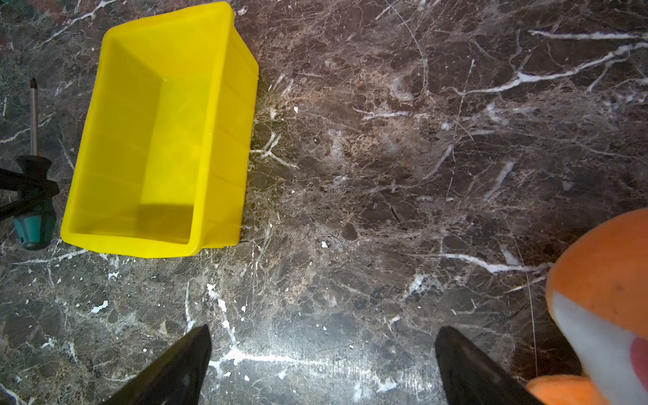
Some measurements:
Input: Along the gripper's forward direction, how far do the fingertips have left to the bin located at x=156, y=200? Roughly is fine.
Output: 21 cm.
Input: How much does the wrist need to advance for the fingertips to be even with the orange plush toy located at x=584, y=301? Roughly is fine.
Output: 4 cm.
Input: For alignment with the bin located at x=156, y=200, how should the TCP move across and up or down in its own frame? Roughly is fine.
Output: 21 cm to the left, 4 cm down.
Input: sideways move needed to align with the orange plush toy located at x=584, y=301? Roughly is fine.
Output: 16 cm to the right.
